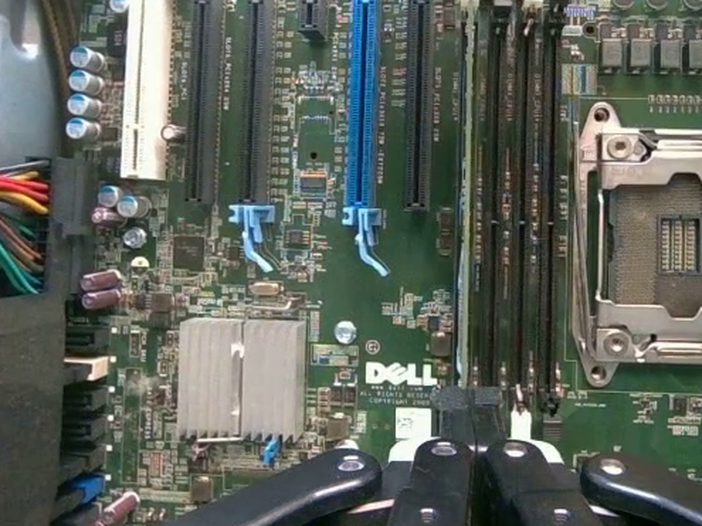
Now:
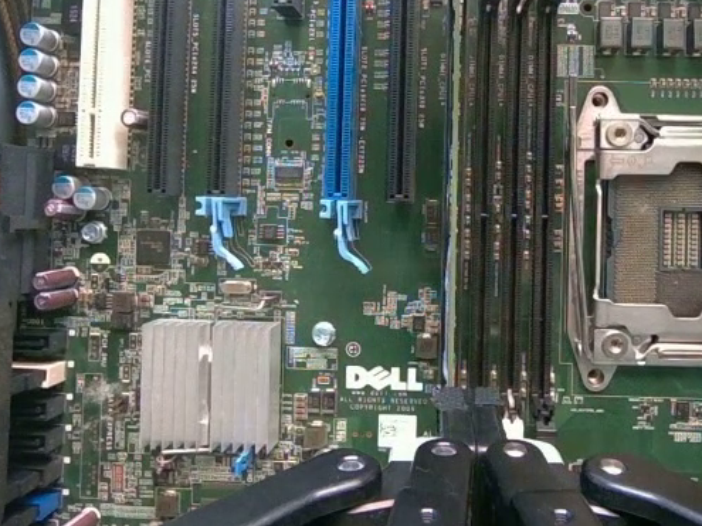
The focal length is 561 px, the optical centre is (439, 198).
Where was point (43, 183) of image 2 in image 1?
[89, 193]
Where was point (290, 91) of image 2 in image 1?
[314, 108]
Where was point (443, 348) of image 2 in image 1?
[456, 345]
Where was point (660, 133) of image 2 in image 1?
[657, 146]
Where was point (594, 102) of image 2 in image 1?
[597, 117]
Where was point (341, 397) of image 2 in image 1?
[361, 391]
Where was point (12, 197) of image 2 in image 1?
[63, 206]
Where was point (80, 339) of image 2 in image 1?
[121, 336]
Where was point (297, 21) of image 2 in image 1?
[321, 44]
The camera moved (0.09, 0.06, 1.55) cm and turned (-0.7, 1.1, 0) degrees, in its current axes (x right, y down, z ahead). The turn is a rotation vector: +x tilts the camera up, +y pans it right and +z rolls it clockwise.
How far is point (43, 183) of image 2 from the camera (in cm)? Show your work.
In image 1: (89, 193)
Lens distortion: small
With the camera's turn undone = (89, 193) rotated by (0.7, -1.1, 0) degrees = (74, 186)
Shift in x = 74 - 43 = 31 px
Pixels from centre = 74 - 439 = -365 px
Depth = (focal length * move right - pixels from centre * move ahead) / shift = (561 * 0.09 - (-365) * 1.55) / 31 = (50.49 - (-565.75)) / 31 = 616.24 / 31 = 19.9 cm
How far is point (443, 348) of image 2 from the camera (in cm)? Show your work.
In image 1: (456, 345)
Lens distortion: small
With the camera's turn undone = (456, 345) rotated by (0.7, -1.1, 0) degrees = (445, 338)
Shift in y = 338 - 348 = -10 px
Pixels from centre = 338 - 198 = 140 px
Depth = (focal length * move down - pixels from centre * move ahead) / shift = (561 * 0.06 - 140 * 1.55) / (-10) = (33.66 - 217) / (-10) = -183.34 / (-10) = 18.3 cm
